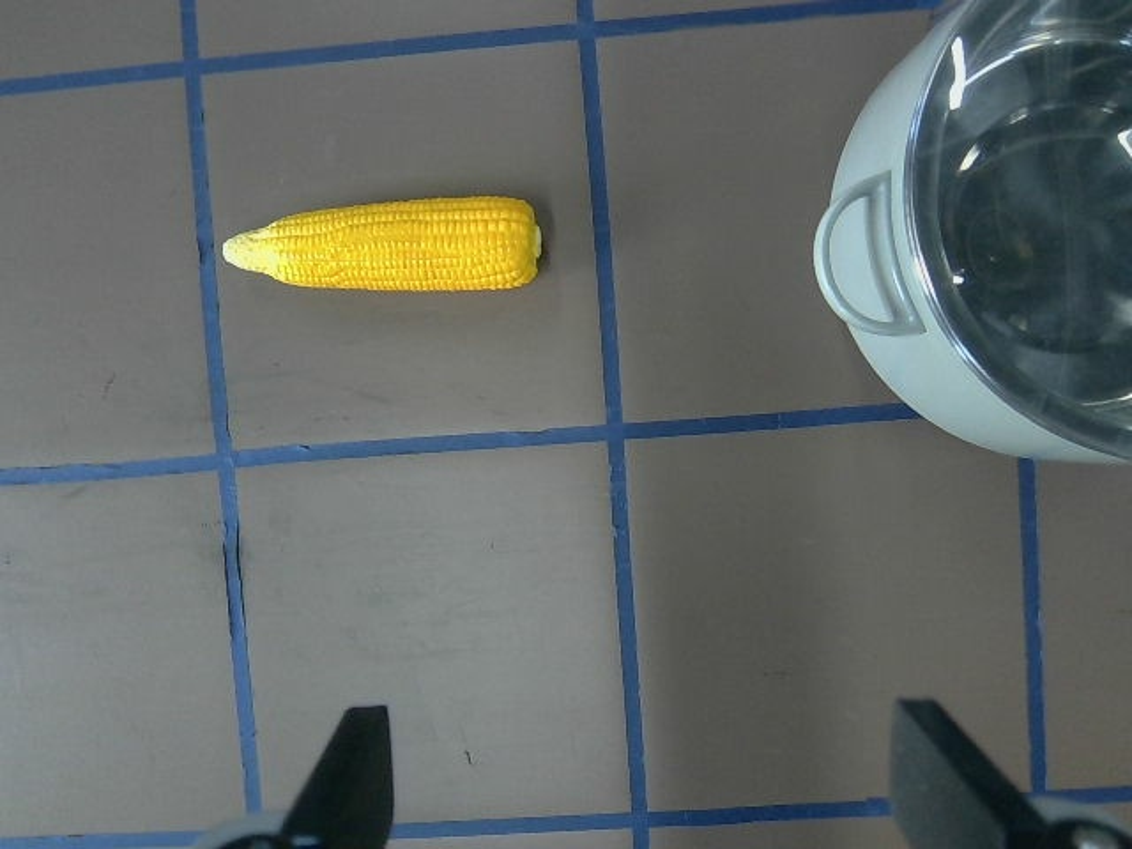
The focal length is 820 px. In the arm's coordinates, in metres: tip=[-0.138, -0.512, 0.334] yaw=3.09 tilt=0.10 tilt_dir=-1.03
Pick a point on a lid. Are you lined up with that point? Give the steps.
Lid: pixel (1019, 149)
Where the gripper would land: (622, 509)
Error right in the picture ≈ 0.207 m
Error up in the picture ≈ 0.194 m
Picture right, in the arm's axes = (cos(yaw), sin(yaw)) = (cos(3.09), sin(3.09)) = (-0.999, 0.052)
Picture up, in the arm's axes = (-sin(yaw), cos(yaw)) = (-0.052, -0.999)
Move = error right × picture right + error up × picture up = 0.207 × (-0.999, 0.052) + 0.194 × (-0.052, -0.999) = (-0.217, -0.183) m
New position = tip + move = (-0.138, -0.512) + (-0.217, -0.183) = (-0.355, -0.695) m
Distance to move = √((-0.217)² + (-0.183)²) = 0.284 m
Lined up (within 0.02 m)? 0.284 ≥ 0.02, so no
